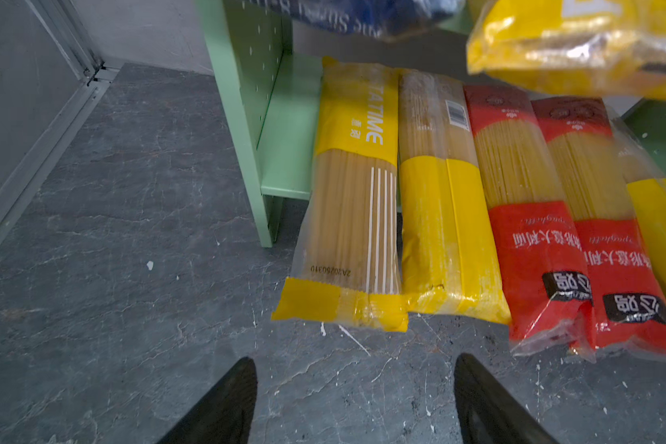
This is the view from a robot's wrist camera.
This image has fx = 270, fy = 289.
[request] Whether the long yellow spaghetti pack seen at (x=640, y=50) is to the gripper's right.
[reply] Yep.
[request] Would the yellow spaghetti bag seen at (x=343, y=285) remain out ahead of the end effector after it moves 10 centimeters forward?
[reply] Nope.
[request] Is the long yellow spaghetti pack seen at (x=640, y=50) still farther away than 6.3 centimeters along the line the tool tip is pointing?
[reply] Nope.
[request] As seen by the hand camera, should the hand move up or down to line up on the long yellow spaghetti pack seen at (x=640, y=50)?
[reply] Up, in its own frame.
[request] Measure the sideways offset of the yellow spaghetti bag seen at (x=343, y=285) from the jaws. No need to be exact.
[reply] 1 centimeter to the left, more or less.
